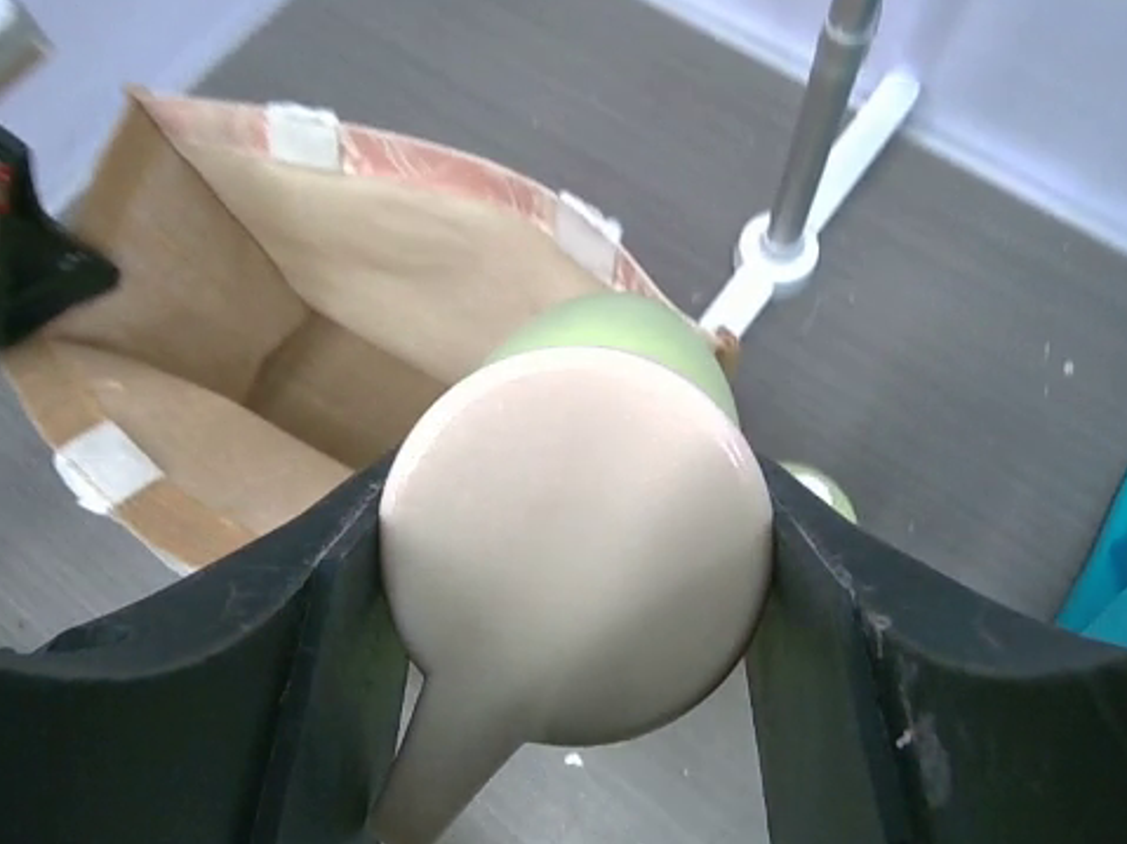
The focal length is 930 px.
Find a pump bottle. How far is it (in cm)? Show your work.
Pixel: (598, 487)
Opposite edges: (443, 395), (624, 738)
Apparent size = √((624 − 443)² + (738 − 395)²) = 388 px
Physical size ≈ 4.8 cm
Distance = focal length × physical size ÷ apparent size = 930 × 4.8 ÷ 388 = 11.5 cm
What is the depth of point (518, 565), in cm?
11.3
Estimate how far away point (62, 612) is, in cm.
61.3
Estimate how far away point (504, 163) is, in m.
0.731
